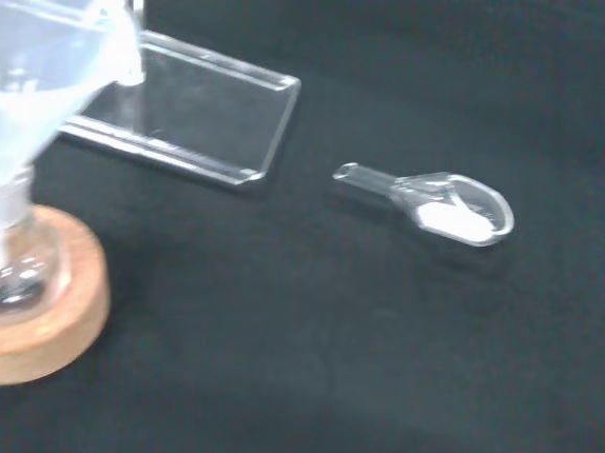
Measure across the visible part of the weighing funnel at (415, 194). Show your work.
Actual size ≈ 11.2 cm
Endpoints: (338, 169), (513, 226)
Apparent size = √((513 - 338)² + (226 - 169)²) = 184 px
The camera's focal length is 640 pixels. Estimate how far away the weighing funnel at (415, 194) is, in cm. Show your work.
Depth = focal length × actual size / apparent size = 640 × 11.2 / 184 = 39.0 cm
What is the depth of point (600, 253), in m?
0.394
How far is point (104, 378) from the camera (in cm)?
29.8
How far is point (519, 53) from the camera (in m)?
0.502
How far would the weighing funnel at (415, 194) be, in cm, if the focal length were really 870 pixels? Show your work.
Depth = focal length × actual size / apparent size = 870 × 11.2 / 184 = 53.0 cm
